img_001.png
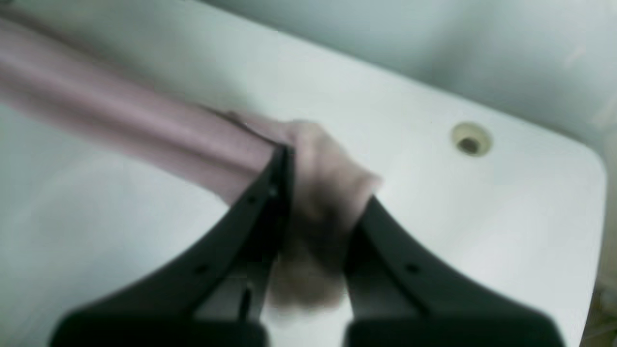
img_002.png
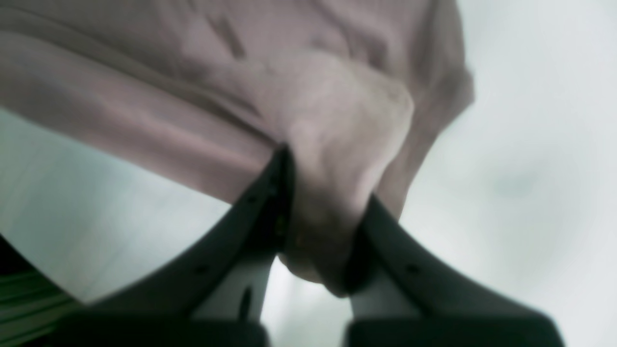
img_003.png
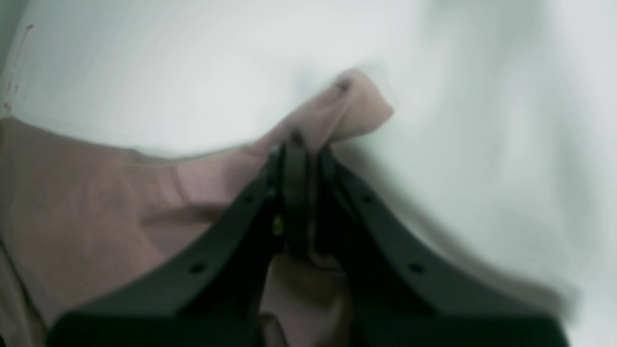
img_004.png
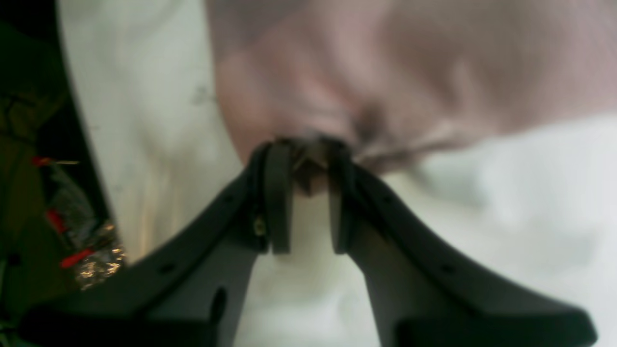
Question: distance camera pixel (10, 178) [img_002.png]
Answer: 26.4 cm

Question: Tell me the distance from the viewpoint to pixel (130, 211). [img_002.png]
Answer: 24.8 cm

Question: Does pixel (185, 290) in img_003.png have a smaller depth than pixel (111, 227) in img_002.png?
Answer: yes

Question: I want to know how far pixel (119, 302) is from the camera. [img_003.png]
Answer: 4.8 cm

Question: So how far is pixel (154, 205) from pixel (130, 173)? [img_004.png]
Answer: 2.8 cm

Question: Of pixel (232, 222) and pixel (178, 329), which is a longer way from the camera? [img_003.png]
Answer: pixel (232, 222)

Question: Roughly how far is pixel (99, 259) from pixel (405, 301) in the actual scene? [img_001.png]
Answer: 46.4 cm

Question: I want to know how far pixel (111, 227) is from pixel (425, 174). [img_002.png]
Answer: 28.8 cm

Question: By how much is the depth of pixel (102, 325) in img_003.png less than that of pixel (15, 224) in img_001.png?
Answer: 35.5 cm

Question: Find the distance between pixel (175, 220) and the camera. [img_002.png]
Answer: 24.2 cm

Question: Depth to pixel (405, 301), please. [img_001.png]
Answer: 5.3 cm

